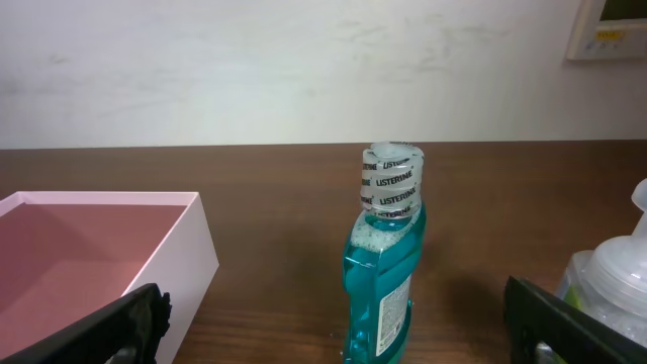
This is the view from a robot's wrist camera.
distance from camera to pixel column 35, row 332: 11.4 in
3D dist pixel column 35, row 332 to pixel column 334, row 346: 10.5 in
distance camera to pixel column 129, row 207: 12.6 in
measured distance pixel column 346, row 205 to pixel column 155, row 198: 9.1 in
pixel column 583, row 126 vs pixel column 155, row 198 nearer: Pixel column 155, row 198
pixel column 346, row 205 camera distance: 17.4 in
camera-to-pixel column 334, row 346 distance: 10.5 in
